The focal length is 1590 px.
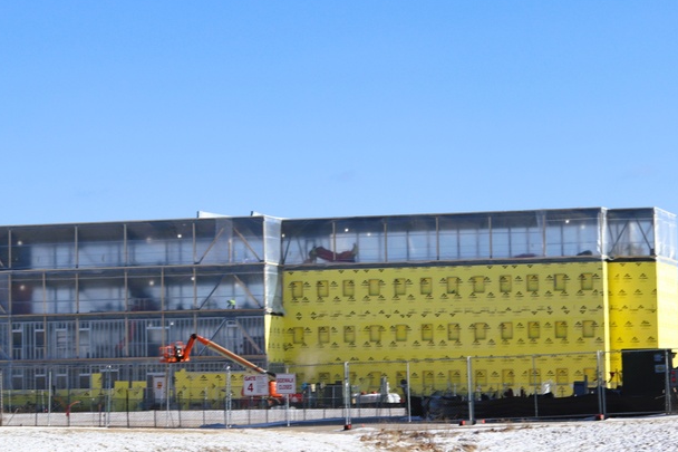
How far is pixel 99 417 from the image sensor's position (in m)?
54.6

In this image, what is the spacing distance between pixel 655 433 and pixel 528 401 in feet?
34.1

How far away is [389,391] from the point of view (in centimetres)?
7612

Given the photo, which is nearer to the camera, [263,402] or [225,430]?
[225,430]

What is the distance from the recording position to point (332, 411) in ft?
205

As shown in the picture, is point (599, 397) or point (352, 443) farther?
point (599, 397)

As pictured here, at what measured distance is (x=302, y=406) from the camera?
65296 millimetres

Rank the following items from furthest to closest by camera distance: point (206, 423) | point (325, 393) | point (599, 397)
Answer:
point (325, 393) → point (206, 423) → point (599, 397)

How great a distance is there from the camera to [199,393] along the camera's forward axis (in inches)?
3107

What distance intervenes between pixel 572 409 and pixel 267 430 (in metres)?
10.7

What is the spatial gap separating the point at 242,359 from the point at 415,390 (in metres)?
8.72

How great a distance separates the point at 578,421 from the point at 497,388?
108ft

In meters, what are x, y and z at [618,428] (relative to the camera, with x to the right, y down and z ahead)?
(7.02, 5.08, 40.47)

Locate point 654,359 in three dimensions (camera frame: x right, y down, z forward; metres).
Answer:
(9.42, 4.01, 48.19)

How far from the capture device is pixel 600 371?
1802 inches

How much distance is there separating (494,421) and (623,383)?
4290mm

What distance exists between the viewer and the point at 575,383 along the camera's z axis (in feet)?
186

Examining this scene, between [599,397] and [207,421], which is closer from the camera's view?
[599,397]

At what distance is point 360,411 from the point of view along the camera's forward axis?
193ft

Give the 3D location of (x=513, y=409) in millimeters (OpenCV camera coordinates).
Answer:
(5365, 5632, 49363)

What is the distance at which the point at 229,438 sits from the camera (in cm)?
3544

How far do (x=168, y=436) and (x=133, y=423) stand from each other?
64.7 feet

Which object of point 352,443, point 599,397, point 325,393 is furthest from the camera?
point 325,393
